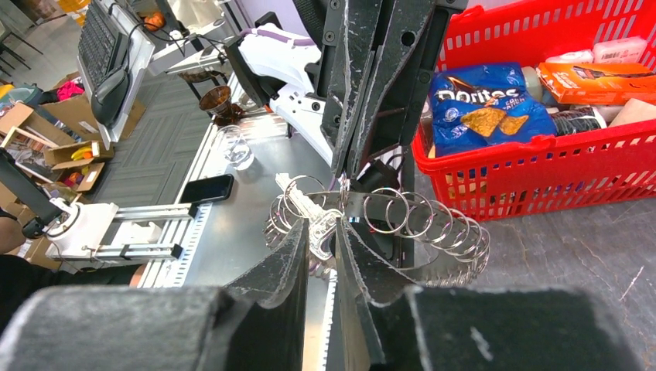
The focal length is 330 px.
how far behind pixel (507, 235), depth-wise, is pixel (140, 275)?
24.3 cm

The orange box @ (596, 78) — depth?
55.6 cm

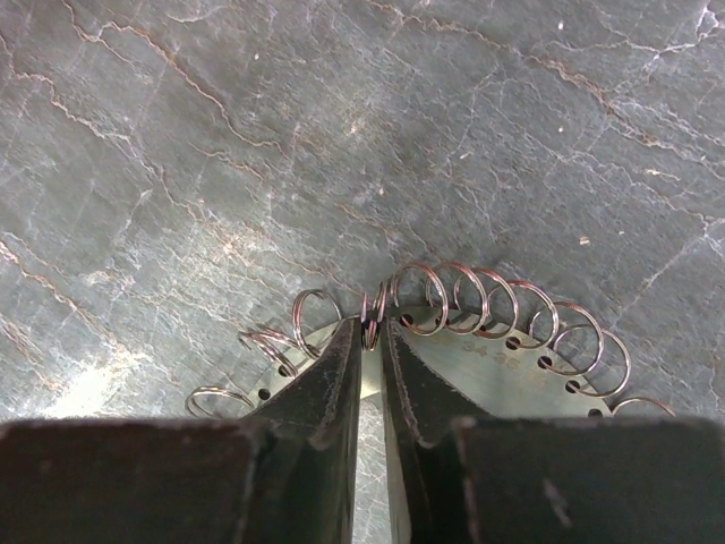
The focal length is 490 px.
how far behind pixel (588, 173), depth-wise, is pixel (374, 430)?
2.2 cm

Pixel (519, 298) — depth?
15.2 cm

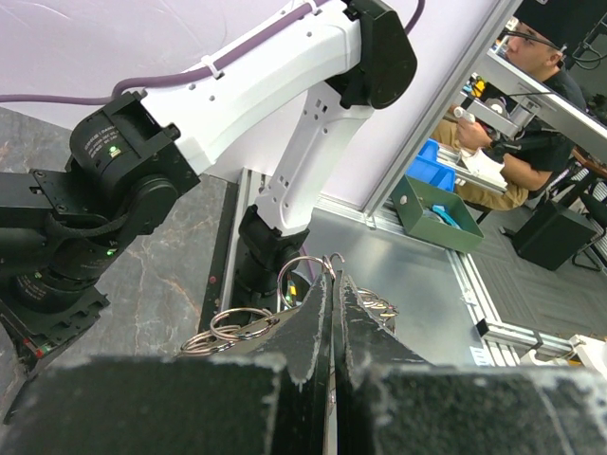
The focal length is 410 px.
Pixel (172, 335) — depth?
53.5 cm

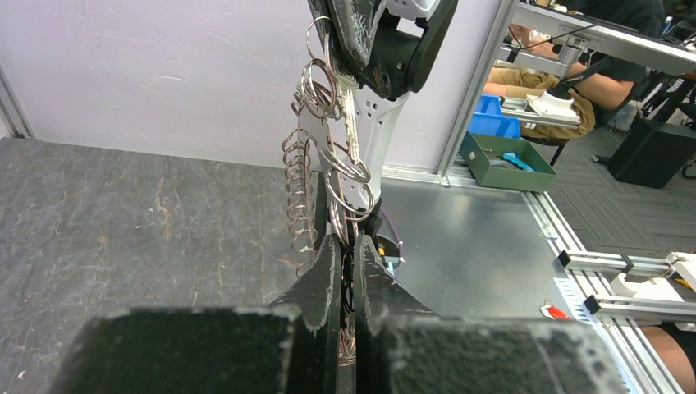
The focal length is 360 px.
Pixel (505, 190) — depth?
93.7 cm

